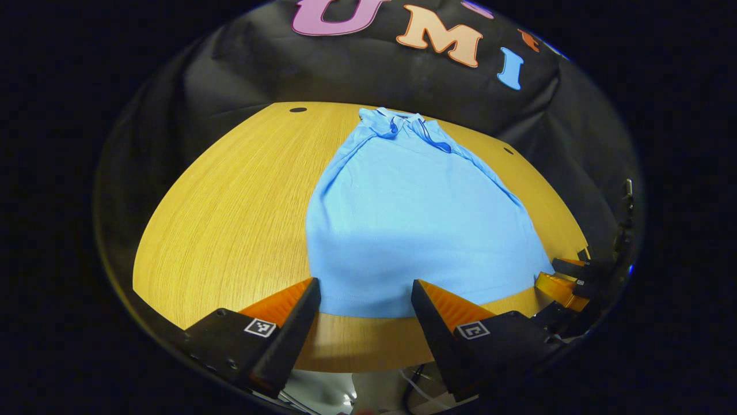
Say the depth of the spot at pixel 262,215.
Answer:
18.3 cm
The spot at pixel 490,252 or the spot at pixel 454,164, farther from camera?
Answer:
the spot at pixel 454,164
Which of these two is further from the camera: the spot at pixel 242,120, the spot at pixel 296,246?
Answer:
the spot at pixel 242,120
